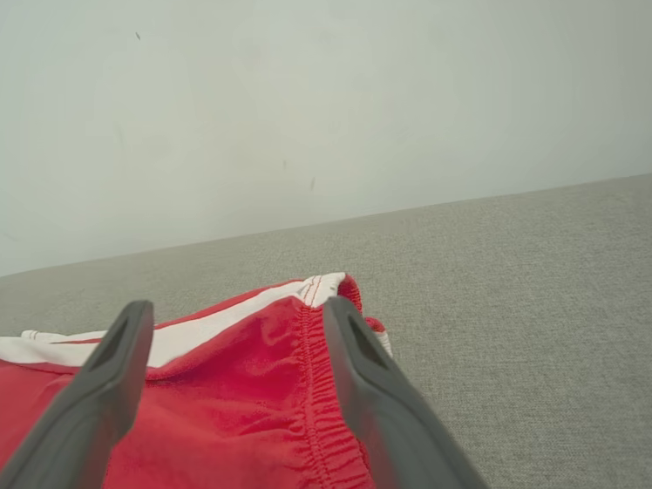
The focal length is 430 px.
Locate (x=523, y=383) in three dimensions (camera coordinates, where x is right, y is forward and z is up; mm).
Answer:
(98, 222, -70)

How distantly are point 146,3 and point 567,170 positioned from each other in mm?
572

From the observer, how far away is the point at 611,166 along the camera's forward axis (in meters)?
0.58

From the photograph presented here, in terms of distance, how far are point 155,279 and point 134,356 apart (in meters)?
0.35

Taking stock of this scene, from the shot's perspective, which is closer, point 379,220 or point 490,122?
point 379,220

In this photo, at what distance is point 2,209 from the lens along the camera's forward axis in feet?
2.28

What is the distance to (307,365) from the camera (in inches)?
7.50

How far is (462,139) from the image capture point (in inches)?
23.11

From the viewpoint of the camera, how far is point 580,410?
20.4 cm

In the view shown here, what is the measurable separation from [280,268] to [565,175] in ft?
1.34

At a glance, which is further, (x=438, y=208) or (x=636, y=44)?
(x=636, y=44)

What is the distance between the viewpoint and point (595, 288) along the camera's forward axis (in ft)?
0.92

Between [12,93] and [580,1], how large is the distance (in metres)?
0.75

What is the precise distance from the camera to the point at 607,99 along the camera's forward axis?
0.56 metres

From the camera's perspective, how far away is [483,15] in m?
0.53

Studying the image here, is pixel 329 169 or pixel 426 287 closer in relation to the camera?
pixel 426 287

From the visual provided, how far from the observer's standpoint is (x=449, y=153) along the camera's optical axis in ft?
1.95

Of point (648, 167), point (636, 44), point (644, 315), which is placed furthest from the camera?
point (648, 167)

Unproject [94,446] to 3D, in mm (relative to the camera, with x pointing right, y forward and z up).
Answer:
(-39, 64, -35)

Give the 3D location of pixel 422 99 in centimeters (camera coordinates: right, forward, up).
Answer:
(11.5, 57.2, 17.5)

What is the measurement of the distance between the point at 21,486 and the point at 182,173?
62.9 cm

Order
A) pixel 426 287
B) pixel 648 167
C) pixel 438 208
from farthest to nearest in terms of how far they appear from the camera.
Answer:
pixel 648 167, pixel 438 208, pixel 426 287

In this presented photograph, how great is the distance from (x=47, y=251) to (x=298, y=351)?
2.387ft
